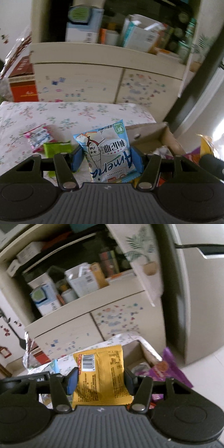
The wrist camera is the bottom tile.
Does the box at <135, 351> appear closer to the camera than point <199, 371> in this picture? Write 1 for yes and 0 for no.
1

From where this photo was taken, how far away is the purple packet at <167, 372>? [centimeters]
Close to 22.0 cm.

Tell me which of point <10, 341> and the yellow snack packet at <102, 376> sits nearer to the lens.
The yellow snack packet at <102, 376>, I think.

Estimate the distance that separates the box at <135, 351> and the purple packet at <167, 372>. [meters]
Best guess: 0.149 m.

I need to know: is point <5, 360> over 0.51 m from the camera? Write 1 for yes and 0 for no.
1

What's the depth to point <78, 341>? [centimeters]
Point <78, 341> sits about 50.0 cm away.

